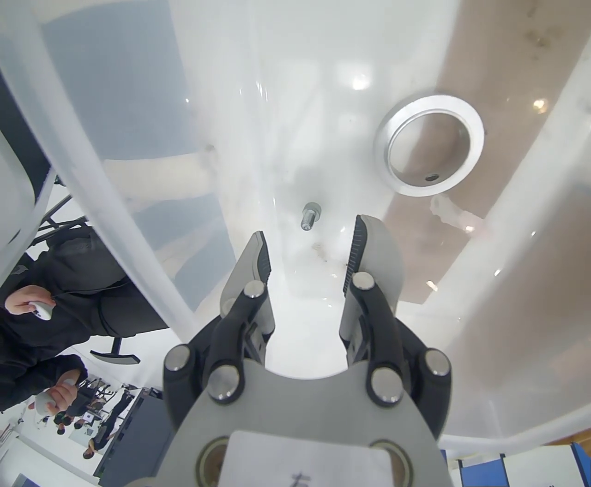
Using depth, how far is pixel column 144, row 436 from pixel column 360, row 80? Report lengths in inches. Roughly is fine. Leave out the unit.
205
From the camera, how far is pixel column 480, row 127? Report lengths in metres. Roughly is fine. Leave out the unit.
0.10
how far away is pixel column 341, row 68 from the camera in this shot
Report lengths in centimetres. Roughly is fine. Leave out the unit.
10
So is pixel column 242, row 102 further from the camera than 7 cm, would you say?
Yes
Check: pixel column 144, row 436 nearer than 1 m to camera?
No
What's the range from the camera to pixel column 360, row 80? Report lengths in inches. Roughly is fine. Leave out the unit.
4
